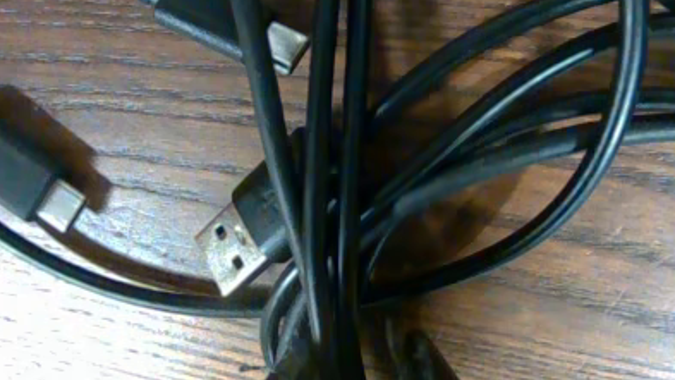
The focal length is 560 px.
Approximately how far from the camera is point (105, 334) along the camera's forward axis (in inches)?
4.62

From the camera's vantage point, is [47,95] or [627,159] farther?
[47,95]

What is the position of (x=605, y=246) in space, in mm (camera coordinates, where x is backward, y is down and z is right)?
(-87, 9, 43)

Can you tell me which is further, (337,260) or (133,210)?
(133,210)

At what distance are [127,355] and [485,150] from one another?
8.2cm

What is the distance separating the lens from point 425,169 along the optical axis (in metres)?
0.085

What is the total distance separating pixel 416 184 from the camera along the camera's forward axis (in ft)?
0.284

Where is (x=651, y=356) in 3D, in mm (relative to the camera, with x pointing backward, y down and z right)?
(-89, 27, 51)

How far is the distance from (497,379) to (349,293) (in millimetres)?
33

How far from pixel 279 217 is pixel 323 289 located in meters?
0.018

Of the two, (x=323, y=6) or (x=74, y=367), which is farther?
(x=74, y=367)

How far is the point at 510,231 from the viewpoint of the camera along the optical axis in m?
0.090

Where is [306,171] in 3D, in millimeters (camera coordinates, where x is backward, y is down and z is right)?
(-83, -3, -4)

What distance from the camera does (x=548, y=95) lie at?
0.084m

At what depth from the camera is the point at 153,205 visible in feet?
0.351

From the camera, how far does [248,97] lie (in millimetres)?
96

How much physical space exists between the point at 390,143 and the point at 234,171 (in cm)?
2.9

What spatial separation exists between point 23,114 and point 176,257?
0.133 ft

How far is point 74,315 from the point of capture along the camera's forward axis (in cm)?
11.8

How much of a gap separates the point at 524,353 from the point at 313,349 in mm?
37

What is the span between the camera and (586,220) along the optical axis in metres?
0.087
